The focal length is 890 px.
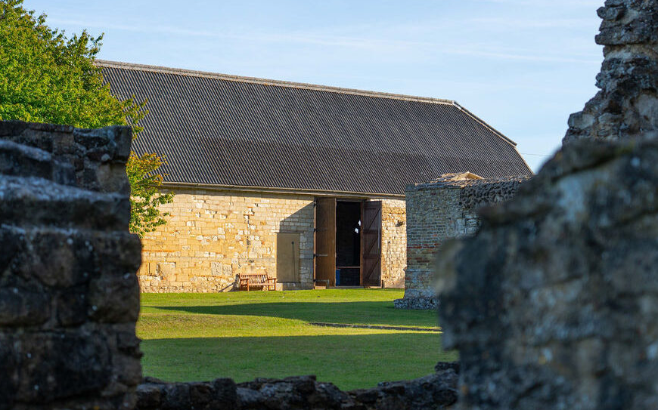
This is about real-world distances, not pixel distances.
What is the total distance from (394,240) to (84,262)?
96.5ft

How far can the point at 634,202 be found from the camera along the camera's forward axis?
2.16 metres

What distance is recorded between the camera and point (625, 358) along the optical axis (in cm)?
215

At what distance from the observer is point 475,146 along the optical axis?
38.9m

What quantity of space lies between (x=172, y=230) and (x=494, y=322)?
89.5 ft

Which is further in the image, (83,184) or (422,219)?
(422,219)

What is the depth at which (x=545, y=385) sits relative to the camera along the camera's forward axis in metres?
2.28

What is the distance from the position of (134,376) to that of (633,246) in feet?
10.2

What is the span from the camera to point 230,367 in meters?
10.9

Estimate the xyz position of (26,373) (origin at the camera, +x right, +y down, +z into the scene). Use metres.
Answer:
(-1.42, 0.79, 4.14)

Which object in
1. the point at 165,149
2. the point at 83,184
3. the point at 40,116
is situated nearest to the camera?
the point at 83,184

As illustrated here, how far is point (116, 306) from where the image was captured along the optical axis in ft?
14.7

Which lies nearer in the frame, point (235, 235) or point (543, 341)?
point (543, 341)

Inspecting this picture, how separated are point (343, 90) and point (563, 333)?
37.3 metres

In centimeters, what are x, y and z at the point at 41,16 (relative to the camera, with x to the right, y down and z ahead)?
(-747, -490, 2300)

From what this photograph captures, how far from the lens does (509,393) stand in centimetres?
235

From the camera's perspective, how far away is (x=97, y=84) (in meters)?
23.7

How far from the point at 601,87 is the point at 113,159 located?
4022mm

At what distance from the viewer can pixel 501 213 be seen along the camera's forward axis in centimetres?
235

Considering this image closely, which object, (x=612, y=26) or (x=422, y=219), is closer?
(x=612, y=26)

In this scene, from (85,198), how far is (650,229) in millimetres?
3116

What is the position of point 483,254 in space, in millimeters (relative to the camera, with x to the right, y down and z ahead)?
(412, 133, 2378)

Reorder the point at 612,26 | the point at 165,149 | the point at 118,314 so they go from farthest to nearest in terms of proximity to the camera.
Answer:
the point at 165,149, the point at 612,26, the point at 118,314
